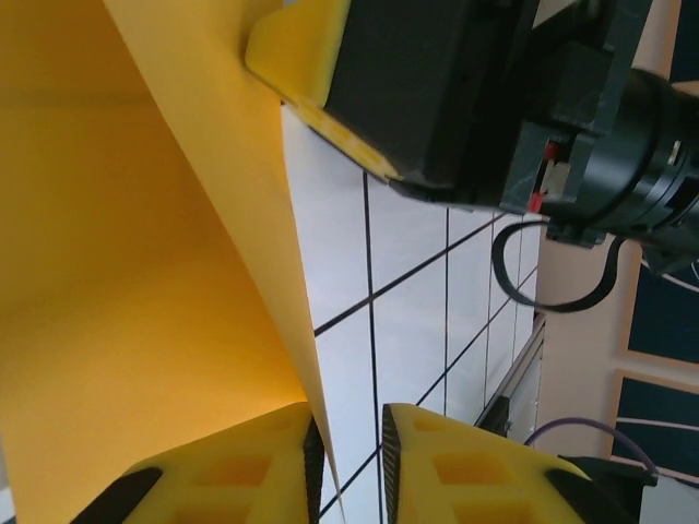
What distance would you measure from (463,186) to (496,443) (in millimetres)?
86

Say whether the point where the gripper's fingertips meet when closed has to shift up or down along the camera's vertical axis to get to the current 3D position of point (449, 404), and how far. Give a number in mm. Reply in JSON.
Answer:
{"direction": "down", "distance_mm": 82}

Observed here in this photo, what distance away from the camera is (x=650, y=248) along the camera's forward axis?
17.2 centimetres

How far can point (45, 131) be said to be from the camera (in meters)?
0.102

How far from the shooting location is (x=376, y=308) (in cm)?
23.9

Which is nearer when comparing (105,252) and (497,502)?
(497,502)

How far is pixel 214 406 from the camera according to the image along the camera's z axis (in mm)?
154

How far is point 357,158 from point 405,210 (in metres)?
0.089

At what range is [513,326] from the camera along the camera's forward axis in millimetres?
502

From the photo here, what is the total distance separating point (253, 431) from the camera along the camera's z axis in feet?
0.249

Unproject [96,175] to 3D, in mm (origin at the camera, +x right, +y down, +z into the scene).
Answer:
(-66, -24, 113)

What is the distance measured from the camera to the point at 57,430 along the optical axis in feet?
0.370

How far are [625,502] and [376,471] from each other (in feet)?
0.685

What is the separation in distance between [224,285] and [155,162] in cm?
4.7

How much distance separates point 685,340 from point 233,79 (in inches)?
25.90

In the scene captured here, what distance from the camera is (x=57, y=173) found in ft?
0.345

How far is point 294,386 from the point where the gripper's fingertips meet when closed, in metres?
0.095

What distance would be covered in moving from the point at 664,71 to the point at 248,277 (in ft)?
1.875

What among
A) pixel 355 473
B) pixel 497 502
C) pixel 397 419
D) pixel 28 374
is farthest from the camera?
pixel 355 473

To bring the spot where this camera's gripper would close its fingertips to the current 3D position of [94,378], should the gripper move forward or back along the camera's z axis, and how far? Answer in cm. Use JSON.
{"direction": "forward", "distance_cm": 2.5}

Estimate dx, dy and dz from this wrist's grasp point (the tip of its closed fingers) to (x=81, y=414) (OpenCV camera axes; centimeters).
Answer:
(-7.4, 0.7, 2.4)

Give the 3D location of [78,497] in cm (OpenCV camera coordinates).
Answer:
(-7.5, 6.5, 11.9)

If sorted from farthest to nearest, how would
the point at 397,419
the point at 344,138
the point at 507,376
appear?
1. the point at 507,376
2. the point at 344,138
3. the point at 397,419

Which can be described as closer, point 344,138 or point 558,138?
point 558,138

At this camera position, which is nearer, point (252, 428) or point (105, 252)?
point (252, 428)

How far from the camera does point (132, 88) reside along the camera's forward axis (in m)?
0.117

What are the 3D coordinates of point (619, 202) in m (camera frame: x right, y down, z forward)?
(0.093, -0.021, 0.146)
